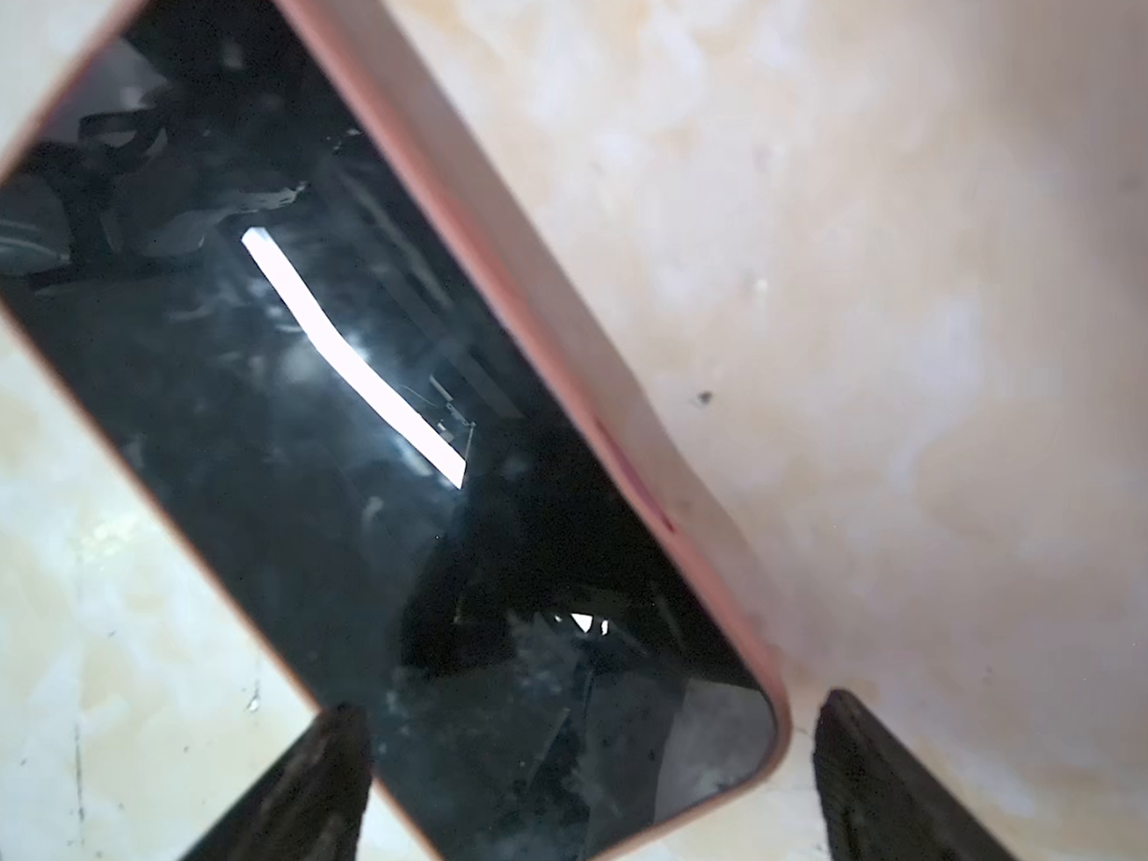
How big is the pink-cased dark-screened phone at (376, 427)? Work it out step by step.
True span ~ 15.2 cm
Opposite edges: (101, 27), (655, 832)
Span in pixels = sqrt((655 - 101)**2 + (832 - 27)**2) = 977 px
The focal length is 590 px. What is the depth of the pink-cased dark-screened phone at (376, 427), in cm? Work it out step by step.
Depth = focal length * true span / span in pixels = 590 * 15.2 / 977 = 9.2 cm
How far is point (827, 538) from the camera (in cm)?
9.8
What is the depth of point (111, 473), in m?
0.12
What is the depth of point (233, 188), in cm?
9.1
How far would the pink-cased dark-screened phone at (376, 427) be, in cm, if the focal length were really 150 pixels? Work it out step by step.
Depth = focal length * true span / span in pixels = 150 * 15.2 / 977 = 2.3 cm
